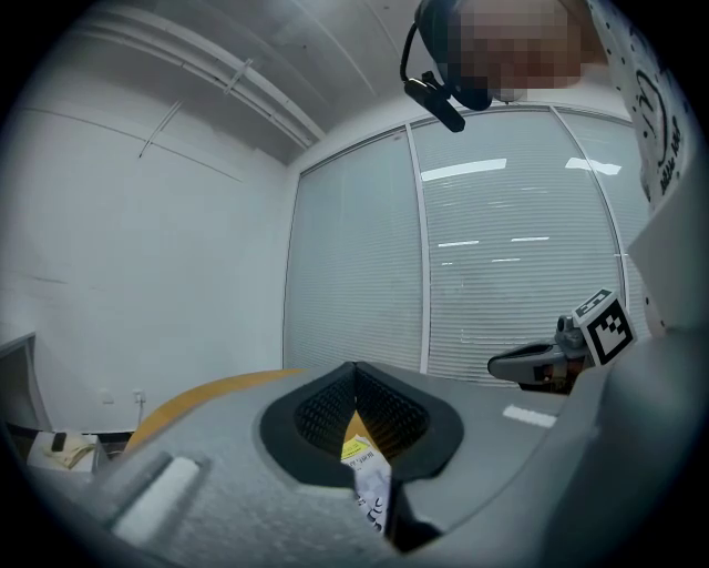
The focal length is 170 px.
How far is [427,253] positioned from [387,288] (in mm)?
283

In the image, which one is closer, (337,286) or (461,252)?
(461,252)

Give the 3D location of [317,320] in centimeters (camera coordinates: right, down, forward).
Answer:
(-25.6, 26.3, 114.1)

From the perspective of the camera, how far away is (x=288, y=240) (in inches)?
56.45

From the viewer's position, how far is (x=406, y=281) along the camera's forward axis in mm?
858

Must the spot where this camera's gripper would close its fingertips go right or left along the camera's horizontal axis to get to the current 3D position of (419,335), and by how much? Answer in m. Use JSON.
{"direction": "right", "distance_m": 0.316}

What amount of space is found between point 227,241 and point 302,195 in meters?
0.803

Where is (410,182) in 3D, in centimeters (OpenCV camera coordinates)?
(34.9, -61.9, 91.7)

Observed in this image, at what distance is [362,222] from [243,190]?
1226mm

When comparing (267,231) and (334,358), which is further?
(267,231)

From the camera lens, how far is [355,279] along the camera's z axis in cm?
102.8

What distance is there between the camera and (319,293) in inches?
45.83

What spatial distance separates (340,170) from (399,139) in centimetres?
53.4

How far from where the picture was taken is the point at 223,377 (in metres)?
0.993

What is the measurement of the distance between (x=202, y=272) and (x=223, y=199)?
661 mm

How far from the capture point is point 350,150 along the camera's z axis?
1.244m

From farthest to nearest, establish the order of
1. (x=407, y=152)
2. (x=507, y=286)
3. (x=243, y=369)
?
(x=243, y=369) → (x=407, y=152) → (x=507, y=286)

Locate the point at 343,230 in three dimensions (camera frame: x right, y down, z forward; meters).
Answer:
(-0.069, -0.365, 1.135)

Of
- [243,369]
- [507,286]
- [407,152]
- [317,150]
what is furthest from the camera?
[317,150]

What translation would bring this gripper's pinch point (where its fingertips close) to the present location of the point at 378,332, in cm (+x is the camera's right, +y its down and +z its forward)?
(12.7, 22.1, 78.6)

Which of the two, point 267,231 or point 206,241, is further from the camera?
point 267,231

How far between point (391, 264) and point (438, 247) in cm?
26.3

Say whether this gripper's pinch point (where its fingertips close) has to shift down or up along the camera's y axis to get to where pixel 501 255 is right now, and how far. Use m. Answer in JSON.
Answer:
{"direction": "up", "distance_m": 0.176}

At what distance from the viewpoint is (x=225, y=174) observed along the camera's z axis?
3.758 feet

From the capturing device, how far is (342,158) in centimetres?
127.9

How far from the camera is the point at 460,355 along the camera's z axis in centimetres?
65.4

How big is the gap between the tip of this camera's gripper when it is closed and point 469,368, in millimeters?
798
